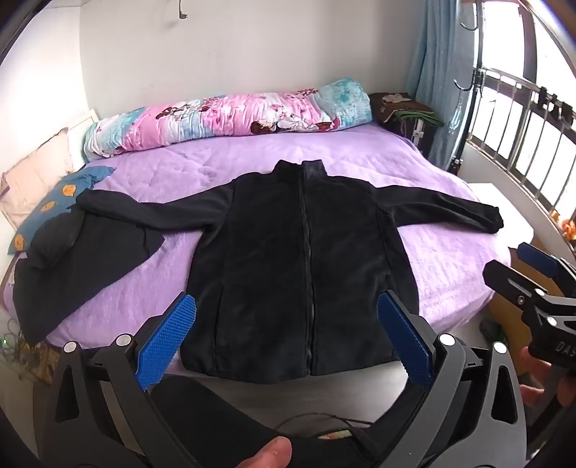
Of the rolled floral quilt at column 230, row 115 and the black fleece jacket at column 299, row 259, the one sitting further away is the rolled floral quilt.
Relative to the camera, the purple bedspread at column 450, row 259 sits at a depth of 54.5 cm.
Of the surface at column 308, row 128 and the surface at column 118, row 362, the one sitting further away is the surface at column 308, row 128.
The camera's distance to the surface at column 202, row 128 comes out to 110.3 cm.
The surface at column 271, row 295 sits 48.7 cm from the camera.
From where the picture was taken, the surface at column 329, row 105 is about 116.8 cm away.
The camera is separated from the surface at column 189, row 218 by 62.7 cm.
